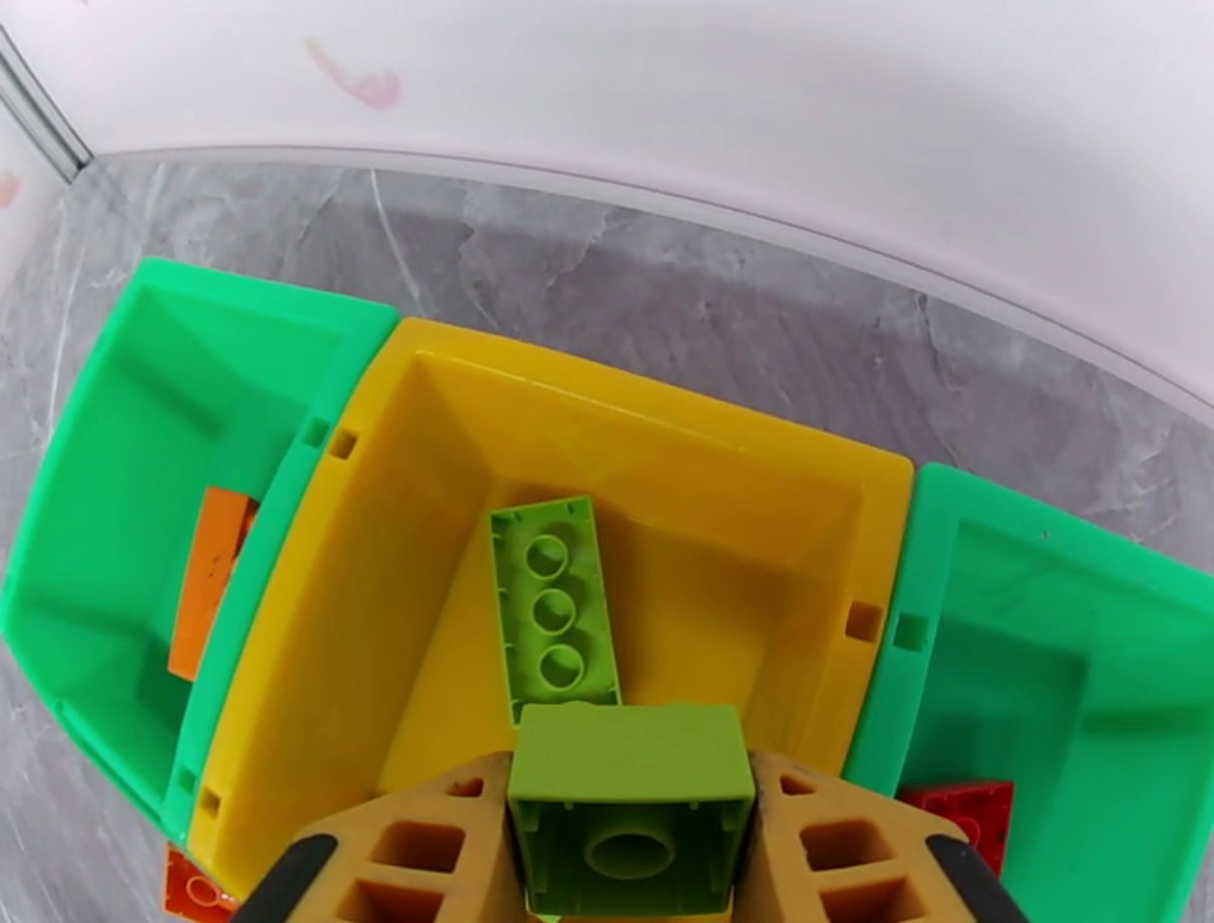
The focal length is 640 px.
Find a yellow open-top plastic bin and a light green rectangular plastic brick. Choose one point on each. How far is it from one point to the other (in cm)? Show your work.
Yellow open-top plastic bin: at (751, 527), depth: about 16.2 cm
Light green rectangular plastic brick: at (554, 623), depth: about 17.3 cm
Gap in the image plane: about 5.9 cm
Depth gap = 17.3 - 16.2 = 1.1 cm
Total distance = sqrt(gap in the image plane^2 + depth gap^2) = sqrt(5.9^2 + 1.1^2) = 6.0 cm
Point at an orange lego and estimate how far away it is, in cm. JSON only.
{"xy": [225, 516], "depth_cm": 17.4}
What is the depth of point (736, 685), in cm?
17.7
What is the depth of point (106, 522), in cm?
16.5
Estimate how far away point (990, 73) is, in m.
0.149
